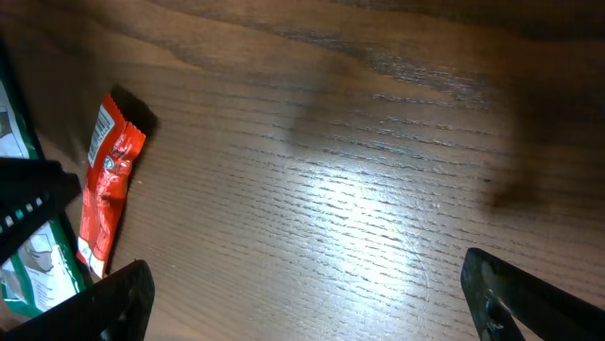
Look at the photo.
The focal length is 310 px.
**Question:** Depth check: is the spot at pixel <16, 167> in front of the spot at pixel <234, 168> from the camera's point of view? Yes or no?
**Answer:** no

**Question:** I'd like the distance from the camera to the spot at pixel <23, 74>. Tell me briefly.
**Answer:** 19.1 centimetres, roughly.

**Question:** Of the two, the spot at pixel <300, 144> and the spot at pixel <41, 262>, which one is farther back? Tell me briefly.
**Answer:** The spot at pixel <41, 262> is the more distant one.

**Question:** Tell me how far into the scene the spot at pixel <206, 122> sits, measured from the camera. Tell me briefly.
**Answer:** Roughly 14.5 centimetres.

